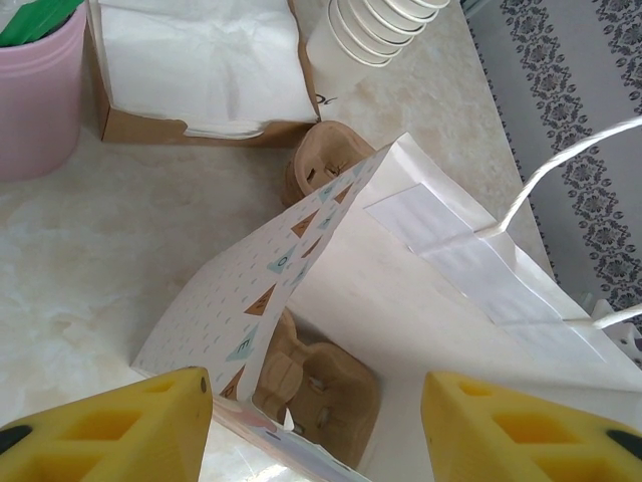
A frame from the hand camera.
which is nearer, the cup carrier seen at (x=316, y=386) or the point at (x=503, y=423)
The point at (x=503, y=423) is nearer.

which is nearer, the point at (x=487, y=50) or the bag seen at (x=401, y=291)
The bag seen at (x=401, y=291) is nearer.

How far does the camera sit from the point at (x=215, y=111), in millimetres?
I'd estimate 369 mm.

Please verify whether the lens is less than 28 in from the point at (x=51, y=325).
yep

